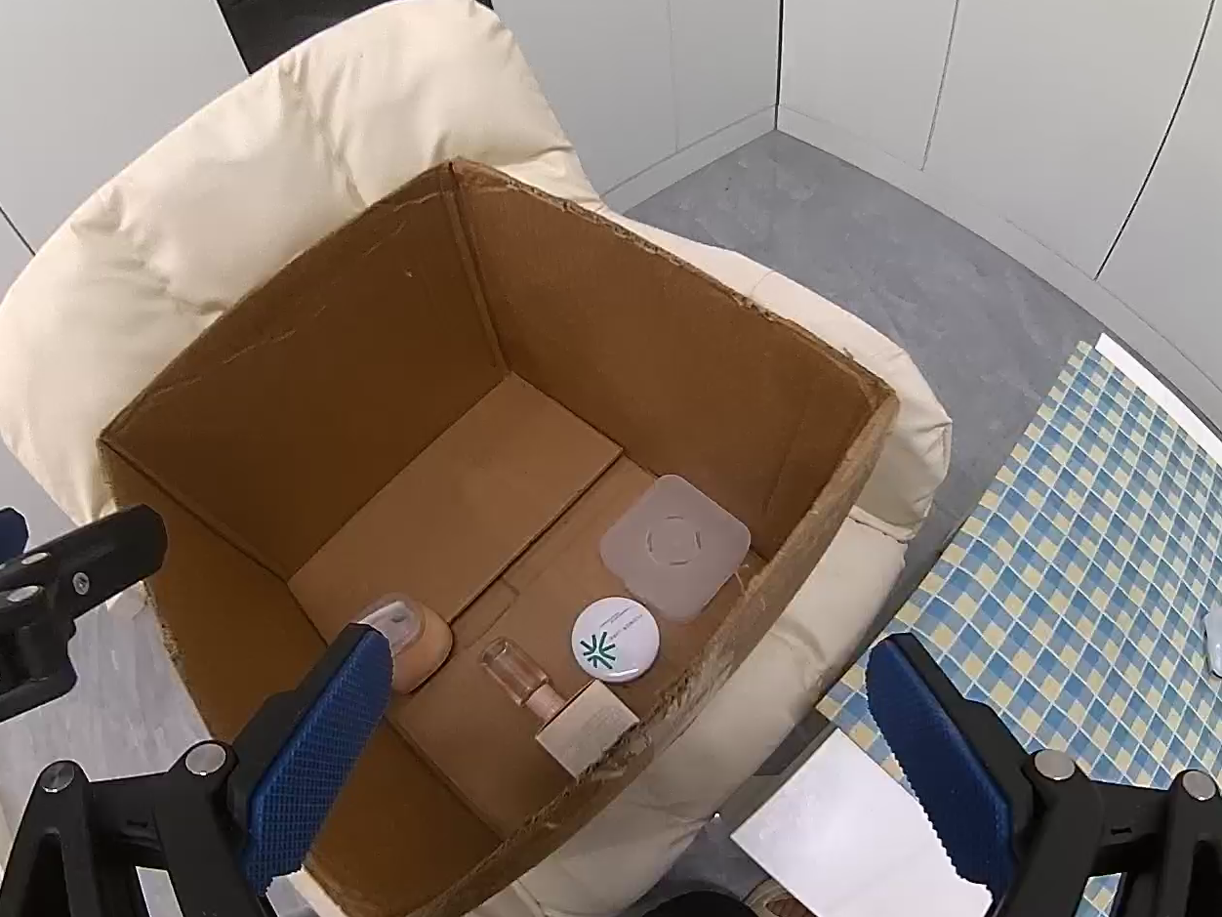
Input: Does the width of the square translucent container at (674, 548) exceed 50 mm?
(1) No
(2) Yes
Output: (2)
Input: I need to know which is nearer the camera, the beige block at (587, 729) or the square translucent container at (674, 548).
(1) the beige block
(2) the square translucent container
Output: (1)
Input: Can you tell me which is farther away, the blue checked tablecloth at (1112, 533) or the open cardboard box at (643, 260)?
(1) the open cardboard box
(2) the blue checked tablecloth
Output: (2)
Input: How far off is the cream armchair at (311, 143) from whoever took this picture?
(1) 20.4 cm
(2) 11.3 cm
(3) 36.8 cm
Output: (3)
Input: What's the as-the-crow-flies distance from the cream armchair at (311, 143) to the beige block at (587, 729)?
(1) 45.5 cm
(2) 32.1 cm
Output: (1)
